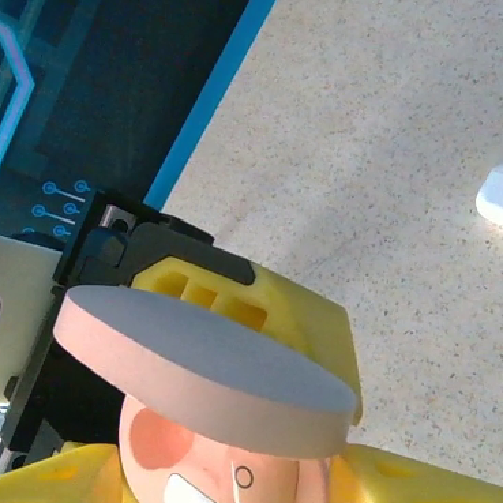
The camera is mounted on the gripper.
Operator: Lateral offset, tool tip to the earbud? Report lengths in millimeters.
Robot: Right by 6 mm.
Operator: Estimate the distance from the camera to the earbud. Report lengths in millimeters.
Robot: 97 mm.
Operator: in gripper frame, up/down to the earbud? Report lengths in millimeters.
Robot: Down by 8 mm.
